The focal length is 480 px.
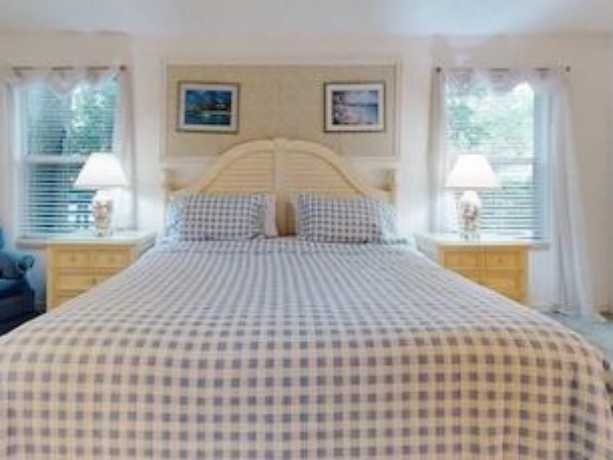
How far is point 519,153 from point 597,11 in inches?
46.9

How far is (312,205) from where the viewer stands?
343 cm

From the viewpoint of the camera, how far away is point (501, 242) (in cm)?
347

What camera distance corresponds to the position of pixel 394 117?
3806mm

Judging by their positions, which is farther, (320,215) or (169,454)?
(320,215)

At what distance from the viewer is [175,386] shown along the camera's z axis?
4.57 feet

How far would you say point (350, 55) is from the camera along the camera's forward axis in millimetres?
3730

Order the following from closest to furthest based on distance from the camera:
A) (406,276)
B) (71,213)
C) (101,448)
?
(101,448), (406,276), (71,213)

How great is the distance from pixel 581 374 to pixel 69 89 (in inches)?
149

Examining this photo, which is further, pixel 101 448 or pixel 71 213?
pixel 71 213

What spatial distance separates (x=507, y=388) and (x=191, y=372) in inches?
35.4

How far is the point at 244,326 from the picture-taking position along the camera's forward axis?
5.03 feet

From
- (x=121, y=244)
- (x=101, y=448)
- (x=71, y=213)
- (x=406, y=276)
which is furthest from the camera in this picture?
(x=71, y=213)

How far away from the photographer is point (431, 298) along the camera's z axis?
1.85 metres

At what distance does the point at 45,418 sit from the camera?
4.53 ft

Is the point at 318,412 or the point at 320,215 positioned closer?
the point at 318,412

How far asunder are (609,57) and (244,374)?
13.2 feet

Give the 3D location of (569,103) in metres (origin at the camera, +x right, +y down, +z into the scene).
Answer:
(2.11, -1.06, 3.86)

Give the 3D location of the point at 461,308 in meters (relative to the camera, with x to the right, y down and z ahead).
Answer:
(0.52, 0.25, 1.71)

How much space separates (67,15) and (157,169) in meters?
1.34

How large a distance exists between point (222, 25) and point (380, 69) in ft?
4.31

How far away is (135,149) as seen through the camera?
3.76m

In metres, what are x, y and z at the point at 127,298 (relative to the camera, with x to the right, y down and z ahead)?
(-0.68, 0.24, 1.81)
